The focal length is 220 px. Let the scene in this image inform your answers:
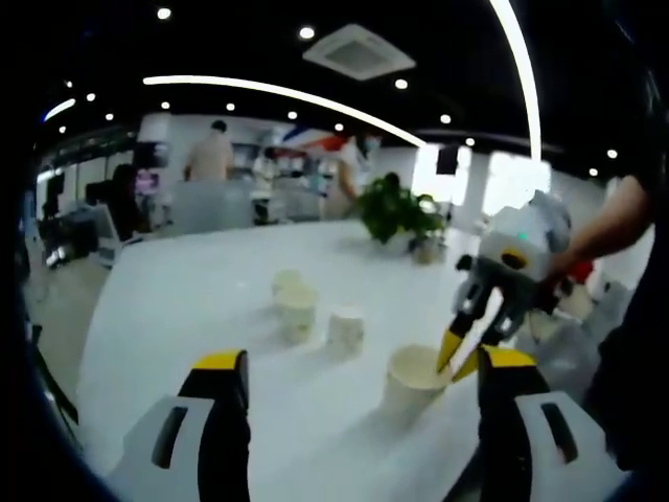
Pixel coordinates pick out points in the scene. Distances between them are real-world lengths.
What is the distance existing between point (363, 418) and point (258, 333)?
0.242 metres

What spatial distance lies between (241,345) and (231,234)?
2.529 ft

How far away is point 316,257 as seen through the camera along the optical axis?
0.786m

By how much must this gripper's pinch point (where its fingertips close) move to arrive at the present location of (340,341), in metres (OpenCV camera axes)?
(-0.025, 0.080, 0.206)

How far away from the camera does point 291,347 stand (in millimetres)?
350

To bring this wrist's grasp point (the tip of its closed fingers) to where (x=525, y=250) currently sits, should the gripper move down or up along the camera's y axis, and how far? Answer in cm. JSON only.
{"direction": "up", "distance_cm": 5.6}

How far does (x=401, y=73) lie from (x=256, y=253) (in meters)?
3.566

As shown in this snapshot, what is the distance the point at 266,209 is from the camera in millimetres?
2600

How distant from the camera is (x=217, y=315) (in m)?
0.384

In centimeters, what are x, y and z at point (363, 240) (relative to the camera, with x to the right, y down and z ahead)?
(2.6, -8.7, 111.6)

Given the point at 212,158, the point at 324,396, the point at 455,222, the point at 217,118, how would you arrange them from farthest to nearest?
the point at 455,222 > the point at 217,118 > the point at 212,158 > the point at 324,396

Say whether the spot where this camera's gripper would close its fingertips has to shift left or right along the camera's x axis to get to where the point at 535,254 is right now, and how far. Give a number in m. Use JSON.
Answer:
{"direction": "right", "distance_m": 0.143}

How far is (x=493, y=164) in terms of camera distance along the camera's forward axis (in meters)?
4.309

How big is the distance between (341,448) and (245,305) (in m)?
0.357

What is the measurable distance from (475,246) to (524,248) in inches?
55.86

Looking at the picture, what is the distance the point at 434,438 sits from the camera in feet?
0.672

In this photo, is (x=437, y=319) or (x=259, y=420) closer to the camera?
(x=259, y=420)

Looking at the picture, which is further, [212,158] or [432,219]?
[212,158]

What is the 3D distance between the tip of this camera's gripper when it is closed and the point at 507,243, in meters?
0.142

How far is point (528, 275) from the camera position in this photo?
0.159 m

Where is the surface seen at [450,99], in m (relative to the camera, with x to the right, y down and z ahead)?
(1.675, -2.869, 3.061)

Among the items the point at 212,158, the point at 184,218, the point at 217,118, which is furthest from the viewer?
the point at 217,118

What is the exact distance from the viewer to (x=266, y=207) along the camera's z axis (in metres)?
2.595

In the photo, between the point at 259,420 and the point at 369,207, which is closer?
the point at 259,420

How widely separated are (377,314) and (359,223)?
3.710ft

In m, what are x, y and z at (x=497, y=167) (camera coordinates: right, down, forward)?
(3.329, -2.144, 4.276)

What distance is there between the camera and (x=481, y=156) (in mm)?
4487
